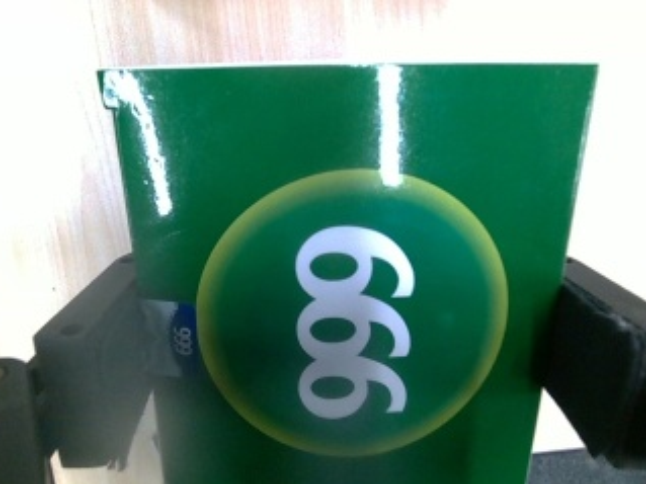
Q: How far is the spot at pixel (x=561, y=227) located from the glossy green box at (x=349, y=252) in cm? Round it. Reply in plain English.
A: About 4 cm.
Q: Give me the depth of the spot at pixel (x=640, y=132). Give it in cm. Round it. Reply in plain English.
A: 20 cm from the camera.
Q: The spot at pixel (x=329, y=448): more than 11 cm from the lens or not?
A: No
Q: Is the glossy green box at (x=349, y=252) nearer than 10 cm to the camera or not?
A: Yes
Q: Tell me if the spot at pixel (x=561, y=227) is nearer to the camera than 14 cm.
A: Yes
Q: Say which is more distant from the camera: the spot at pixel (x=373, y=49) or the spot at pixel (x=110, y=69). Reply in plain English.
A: The farther one is the spot at pixel (x=373, y=49).
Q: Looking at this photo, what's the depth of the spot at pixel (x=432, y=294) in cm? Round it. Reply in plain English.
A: The camera is 8 cm from the spot at pixel (x=432, y=294).
